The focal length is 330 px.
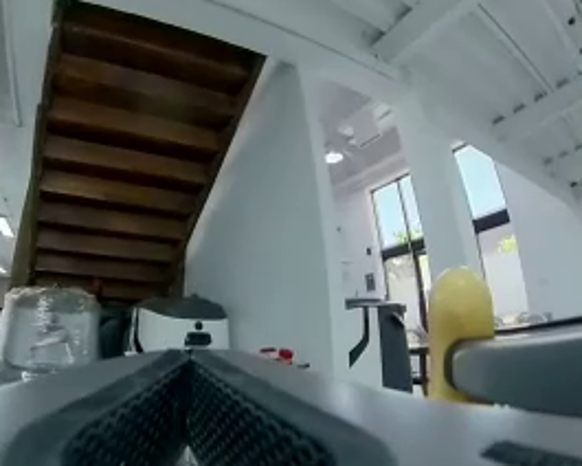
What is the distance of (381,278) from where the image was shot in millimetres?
5075

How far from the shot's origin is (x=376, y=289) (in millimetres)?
4990

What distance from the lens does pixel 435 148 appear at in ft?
6.810

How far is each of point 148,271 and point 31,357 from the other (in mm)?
1472

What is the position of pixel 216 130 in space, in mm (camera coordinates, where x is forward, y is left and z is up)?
(2160, 491, 703)

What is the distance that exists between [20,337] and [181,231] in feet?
4.819

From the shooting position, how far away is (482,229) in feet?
16.129

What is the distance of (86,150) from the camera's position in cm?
177.6

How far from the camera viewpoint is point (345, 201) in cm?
501.2

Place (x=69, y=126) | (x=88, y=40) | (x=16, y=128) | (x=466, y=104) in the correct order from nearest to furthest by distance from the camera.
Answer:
(x=88, y=40), (x=69, y=126), (x=16, y=128), (x=466, y=104)

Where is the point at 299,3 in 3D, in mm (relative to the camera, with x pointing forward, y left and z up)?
(1645, -116, 1273)

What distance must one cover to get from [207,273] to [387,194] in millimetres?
3409

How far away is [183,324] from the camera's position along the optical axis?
5.671ft

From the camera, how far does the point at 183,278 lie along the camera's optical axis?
2.888 metres

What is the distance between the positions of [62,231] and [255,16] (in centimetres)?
205.1

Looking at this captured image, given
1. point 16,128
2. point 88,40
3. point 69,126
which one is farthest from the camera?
point 16,128

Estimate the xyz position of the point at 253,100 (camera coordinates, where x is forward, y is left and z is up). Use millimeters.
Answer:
(2192, 229, 922)

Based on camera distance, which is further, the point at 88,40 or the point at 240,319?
the point at 240,319

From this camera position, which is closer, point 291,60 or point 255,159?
point 291,60

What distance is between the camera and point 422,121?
2139 mm

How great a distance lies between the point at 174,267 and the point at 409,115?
2170 mm

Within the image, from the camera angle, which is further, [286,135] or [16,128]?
[16,128]

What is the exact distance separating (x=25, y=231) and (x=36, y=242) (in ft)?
0.444
